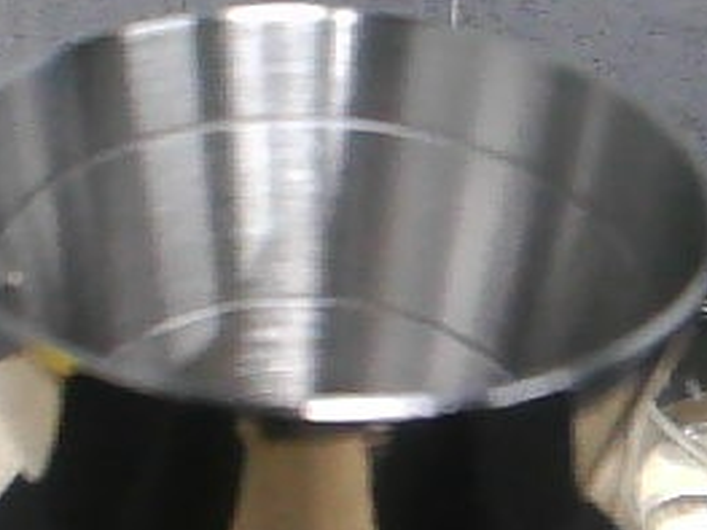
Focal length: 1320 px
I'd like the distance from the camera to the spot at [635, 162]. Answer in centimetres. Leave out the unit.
8.5
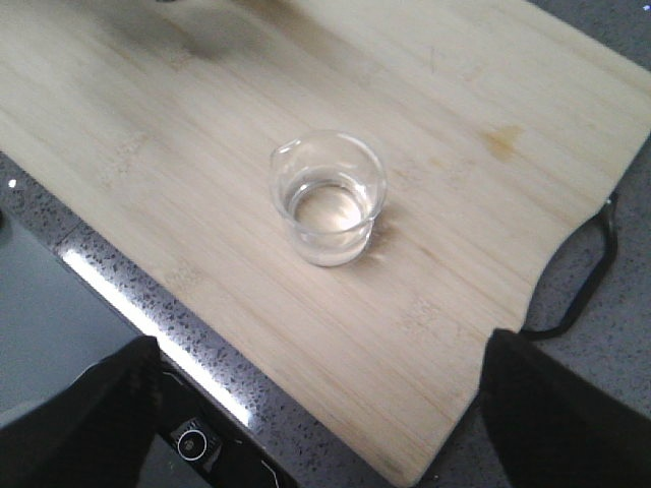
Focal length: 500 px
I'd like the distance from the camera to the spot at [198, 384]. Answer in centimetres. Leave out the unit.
25.0
